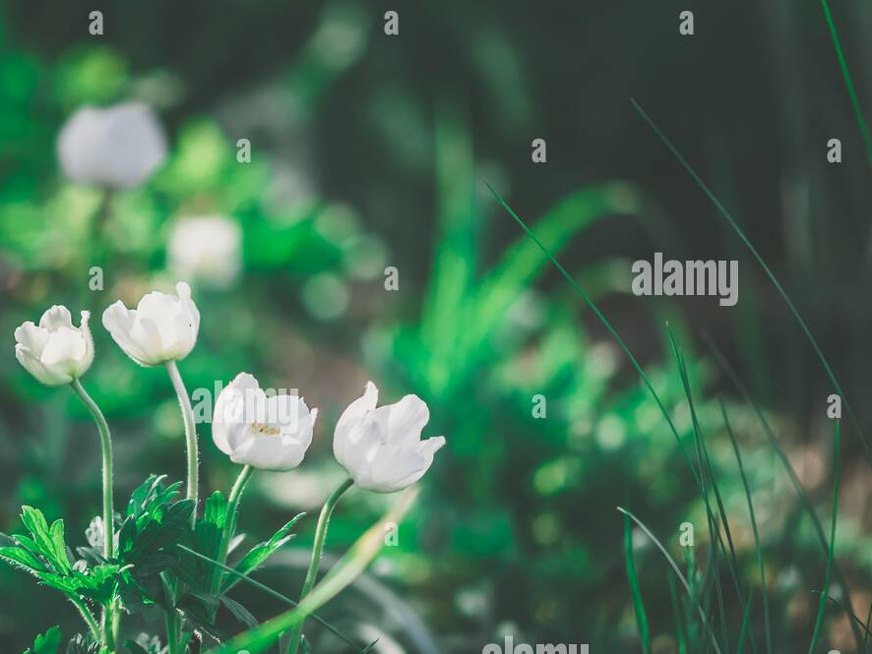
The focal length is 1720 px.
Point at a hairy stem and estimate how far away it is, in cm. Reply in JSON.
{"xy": [105, 464], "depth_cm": 74.4}
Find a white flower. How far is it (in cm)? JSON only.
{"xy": [385, 443], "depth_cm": 73.1}
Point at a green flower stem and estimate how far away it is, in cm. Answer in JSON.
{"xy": [312, 579], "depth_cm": 74.1}
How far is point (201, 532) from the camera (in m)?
0.729
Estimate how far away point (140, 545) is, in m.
0.722
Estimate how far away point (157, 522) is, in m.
0.722
